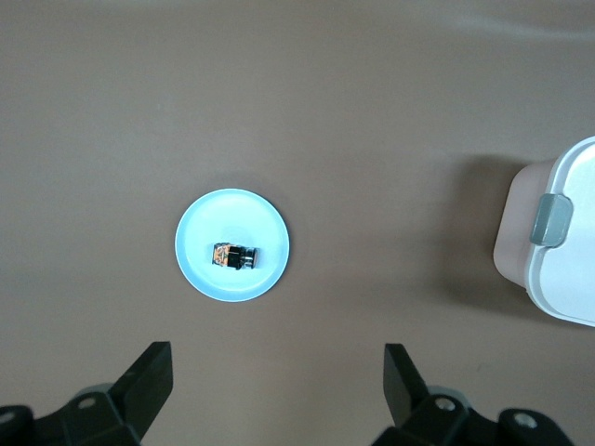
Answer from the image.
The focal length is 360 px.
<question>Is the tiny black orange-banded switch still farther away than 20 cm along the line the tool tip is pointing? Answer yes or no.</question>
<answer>yes</answer>
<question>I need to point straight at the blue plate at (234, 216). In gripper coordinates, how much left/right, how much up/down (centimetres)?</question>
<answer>9.9 cm left; 4.2 cm up</answer>
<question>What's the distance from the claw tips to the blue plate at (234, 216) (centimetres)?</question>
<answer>44.8 cm</answer>
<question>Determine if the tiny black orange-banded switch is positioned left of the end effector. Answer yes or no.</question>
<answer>yes</answer>
